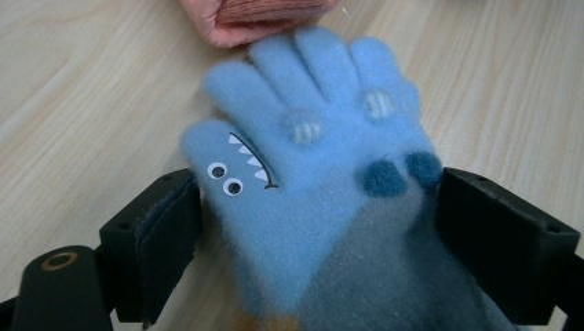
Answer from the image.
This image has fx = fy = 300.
the surface at x=172, y=137 observed depth (millimeters) ... 112
camera distance difference the surface at x=91, y=93 vs the surface at x=327, y=185 (millimeters) ... 28
estimated depth of the surface at x=317, y=284 (millimeters) ... 75
